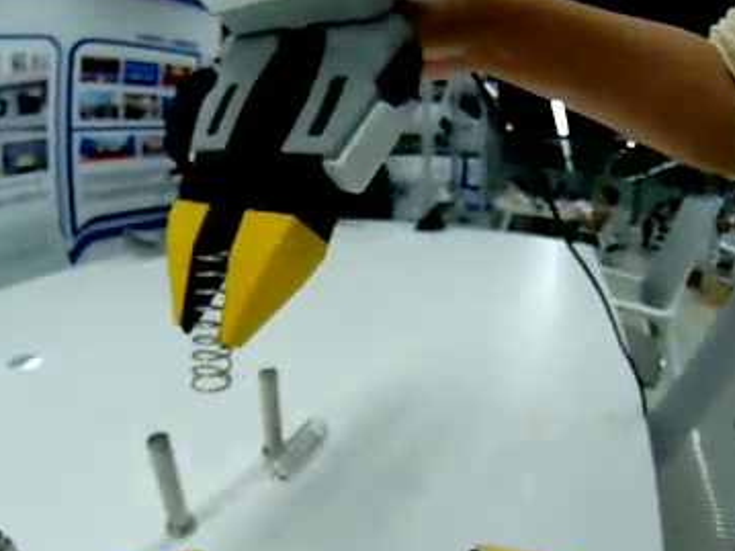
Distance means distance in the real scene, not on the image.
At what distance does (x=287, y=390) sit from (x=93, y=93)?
233.3cm

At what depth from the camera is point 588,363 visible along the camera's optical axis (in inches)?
16.18

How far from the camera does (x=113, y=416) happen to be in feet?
0.913

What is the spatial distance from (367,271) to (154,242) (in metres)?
0.551

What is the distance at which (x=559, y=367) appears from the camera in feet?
1.312

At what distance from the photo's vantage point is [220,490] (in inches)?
8.40

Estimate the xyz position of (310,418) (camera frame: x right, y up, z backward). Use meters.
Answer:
(-0.038, -0.095, -0.276)

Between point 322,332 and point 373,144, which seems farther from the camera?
point 322,332

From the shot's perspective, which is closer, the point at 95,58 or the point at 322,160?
the point at 322,160

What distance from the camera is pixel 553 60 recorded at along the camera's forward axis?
19.4 cm

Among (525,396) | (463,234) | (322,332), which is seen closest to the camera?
(525,396)

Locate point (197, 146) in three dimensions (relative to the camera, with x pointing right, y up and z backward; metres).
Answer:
(-0.066, 0.054, -0.159)

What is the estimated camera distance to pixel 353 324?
0.508 metres

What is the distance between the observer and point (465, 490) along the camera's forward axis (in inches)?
8.79

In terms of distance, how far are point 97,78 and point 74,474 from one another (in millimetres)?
2408

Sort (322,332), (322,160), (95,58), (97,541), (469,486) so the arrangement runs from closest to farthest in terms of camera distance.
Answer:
(322,160)
(97,541)
(469,486)
(322,332)
(95,58)

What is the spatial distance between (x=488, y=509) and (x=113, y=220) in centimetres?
243.2

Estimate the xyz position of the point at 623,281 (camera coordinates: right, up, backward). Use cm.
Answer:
(87.4, 1.5, -130.8)

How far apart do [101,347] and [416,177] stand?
2244mm

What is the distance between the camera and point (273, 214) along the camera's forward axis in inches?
5.24

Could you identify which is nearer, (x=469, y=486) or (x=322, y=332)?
(x=469, y=486)

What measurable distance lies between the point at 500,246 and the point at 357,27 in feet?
3.797

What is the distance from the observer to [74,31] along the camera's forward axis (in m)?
1.663
